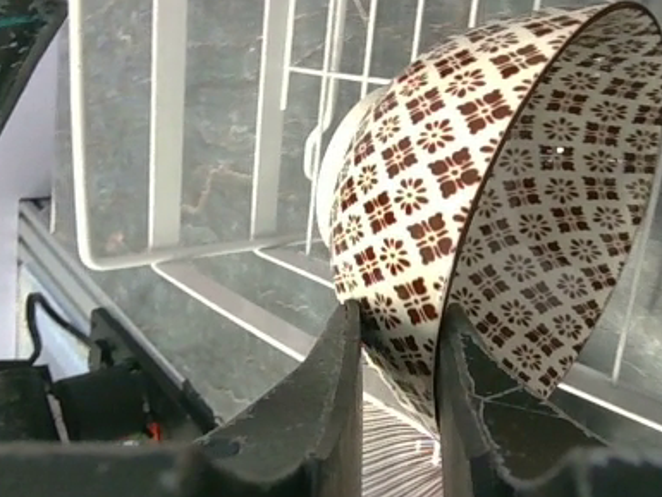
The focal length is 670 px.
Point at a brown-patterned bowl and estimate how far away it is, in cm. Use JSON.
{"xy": [492, 148], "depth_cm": 11.7}
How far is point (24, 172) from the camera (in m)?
0.706
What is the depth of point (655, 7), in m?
0.237
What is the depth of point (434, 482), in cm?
31.3
